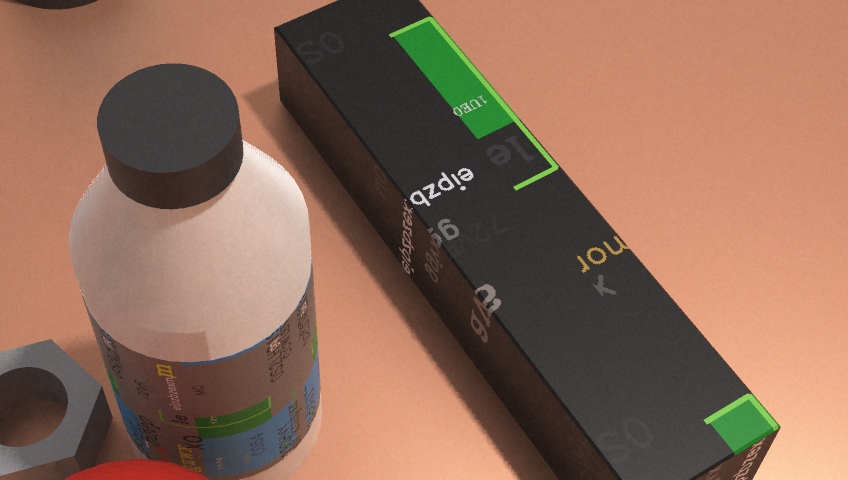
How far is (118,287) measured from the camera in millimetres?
313

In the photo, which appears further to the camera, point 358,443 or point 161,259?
point 358,443

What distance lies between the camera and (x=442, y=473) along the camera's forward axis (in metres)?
0.40

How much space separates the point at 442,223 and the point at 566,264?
38 millimetres

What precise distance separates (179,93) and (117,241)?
0.121 ft

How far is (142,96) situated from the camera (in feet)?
0.98

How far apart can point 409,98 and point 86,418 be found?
0.14 meters

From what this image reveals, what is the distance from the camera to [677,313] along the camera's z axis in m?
0.39

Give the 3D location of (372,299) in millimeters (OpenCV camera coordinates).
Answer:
(-16, 19, 435)

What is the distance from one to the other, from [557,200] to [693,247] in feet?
0.20

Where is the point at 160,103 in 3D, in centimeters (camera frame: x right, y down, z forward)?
(-5.6, -2.9, 29.8)

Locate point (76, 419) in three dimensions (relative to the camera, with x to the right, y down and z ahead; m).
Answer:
(-0.097, 0.050, 0.386)

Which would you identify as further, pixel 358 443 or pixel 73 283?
pixel 73 283

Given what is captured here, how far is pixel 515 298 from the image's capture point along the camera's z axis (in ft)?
1.28

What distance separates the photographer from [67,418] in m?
0.39

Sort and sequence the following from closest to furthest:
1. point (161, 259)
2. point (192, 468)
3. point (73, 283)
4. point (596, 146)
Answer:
1. point (161, 259)
2. point (192, 468)
3. point (73, 283)
4. point (596, 146)

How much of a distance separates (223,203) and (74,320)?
0.463 ft

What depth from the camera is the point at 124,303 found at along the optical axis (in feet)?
1.03

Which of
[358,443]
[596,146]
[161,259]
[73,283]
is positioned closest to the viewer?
[161,259]

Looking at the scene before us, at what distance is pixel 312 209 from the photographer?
1.487 feet

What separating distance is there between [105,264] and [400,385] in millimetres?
129

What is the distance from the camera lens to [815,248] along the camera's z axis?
45.1cm
